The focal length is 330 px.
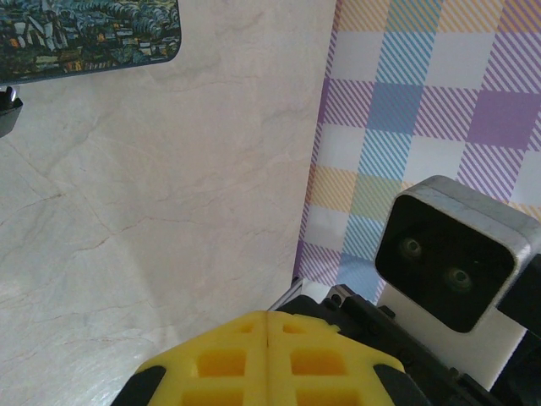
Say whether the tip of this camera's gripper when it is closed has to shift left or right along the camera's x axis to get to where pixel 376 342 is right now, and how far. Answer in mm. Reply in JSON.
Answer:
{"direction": "right", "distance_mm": 45}

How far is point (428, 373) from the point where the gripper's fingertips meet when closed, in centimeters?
7.2

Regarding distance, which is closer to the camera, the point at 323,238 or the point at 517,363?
the point at 517,363

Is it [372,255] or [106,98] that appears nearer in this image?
[106,98]

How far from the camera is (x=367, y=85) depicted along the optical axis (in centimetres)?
63.5

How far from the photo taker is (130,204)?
27.6cm

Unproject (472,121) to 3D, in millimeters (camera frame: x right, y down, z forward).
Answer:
(356, -142, 564)

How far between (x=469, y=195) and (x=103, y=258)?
0.254m

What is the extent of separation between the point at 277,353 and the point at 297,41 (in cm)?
48.5

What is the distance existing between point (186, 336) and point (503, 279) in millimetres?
365

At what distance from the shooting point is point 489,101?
1.800ft

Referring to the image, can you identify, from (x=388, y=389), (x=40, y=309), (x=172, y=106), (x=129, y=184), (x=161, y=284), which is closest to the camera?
(x=388, y=389)

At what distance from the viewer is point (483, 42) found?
53.8 cm

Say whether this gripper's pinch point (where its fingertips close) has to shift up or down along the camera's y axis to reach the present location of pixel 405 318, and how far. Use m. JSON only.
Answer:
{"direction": "down", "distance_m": 0.021}

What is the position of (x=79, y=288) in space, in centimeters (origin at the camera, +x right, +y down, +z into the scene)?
(-14.2, 6.4, 25.0)

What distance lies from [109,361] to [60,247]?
0.130 m

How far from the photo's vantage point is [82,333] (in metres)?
0.263

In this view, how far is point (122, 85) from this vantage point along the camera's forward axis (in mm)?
242

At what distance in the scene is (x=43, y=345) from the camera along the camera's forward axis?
235mm

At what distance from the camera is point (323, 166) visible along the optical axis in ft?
2.303

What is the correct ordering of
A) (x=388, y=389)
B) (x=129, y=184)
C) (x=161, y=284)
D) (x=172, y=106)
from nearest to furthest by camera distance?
(x=388, y=389) < (x=129, y=184) < (x=172, y=106) < (x=161, y=284)

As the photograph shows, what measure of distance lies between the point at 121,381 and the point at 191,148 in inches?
9.22

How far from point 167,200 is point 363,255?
19.57 inches

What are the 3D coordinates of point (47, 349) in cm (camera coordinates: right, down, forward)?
(-15.9, 10.6, 23.9)

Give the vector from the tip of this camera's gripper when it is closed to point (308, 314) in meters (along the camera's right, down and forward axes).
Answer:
(0.017, 0.009, 0.041)

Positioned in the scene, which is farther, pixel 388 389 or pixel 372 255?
pixel 372 255

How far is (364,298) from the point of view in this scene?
0.713 meters
